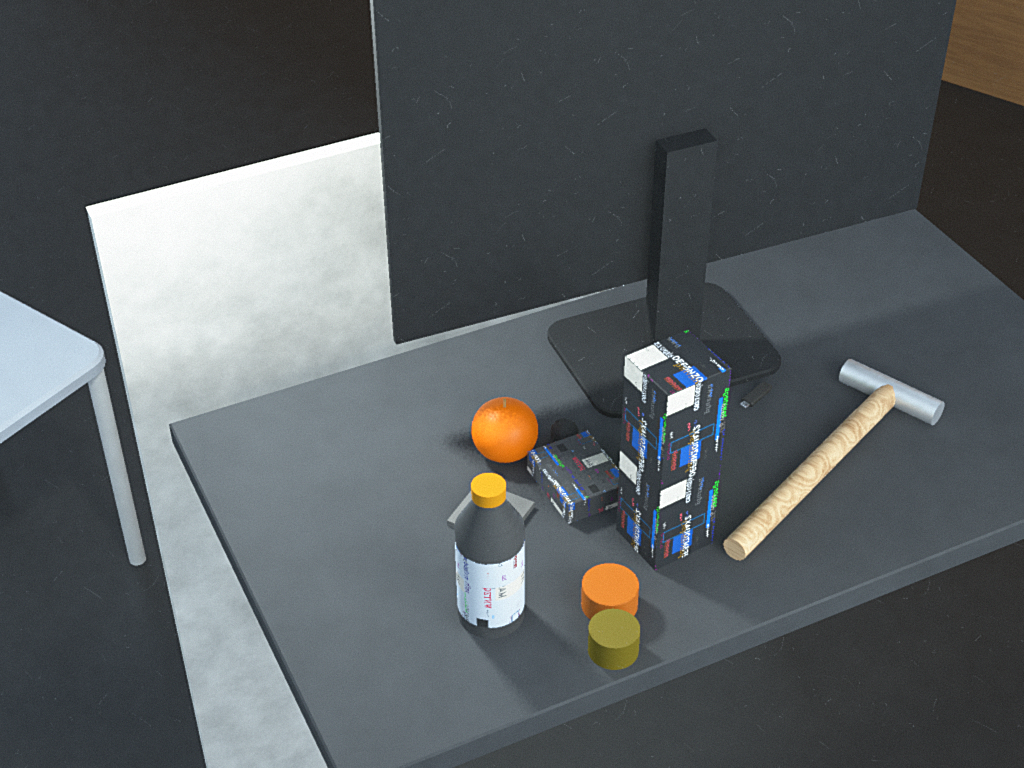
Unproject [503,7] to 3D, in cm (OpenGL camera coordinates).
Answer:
(-0.7, 33.1, -141.3)

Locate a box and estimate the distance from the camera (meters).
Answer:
[671, 447], 1.419 meters

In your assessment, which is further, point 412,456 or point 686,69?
point 412,456

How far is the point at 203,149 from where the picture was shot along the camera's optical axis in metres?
3.78

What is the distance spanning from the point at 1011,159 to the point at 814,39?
2326mm

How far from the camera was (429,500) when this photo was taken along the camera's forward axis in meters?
1.59

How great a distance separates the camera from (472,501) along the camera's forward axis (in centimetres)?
138.4

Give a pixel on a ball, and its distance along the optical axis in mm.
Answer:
(563, 429), 1630 mm

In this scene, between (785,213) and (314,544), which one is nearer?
(314,544)

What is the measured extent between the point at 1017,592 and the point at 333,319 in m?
1.40

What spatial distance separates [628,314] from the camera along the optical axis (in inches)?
70.80

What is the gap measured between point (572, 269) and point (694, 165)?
0.16 meters

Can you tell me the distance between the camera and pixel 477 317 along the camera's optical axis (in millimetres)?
1624

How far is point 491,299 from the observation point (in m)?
1.62

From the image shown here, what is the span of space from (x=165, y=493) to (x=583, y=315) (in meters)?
0.57

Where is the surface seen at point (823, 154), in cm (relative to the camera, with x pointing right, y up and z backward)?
(32.5, 23.9, -167.4)

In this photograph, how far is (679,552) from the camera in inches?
59.91

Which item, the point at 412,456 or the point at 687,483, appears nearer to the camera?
the point at 687,483

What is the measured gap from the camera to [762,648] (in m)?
2.62
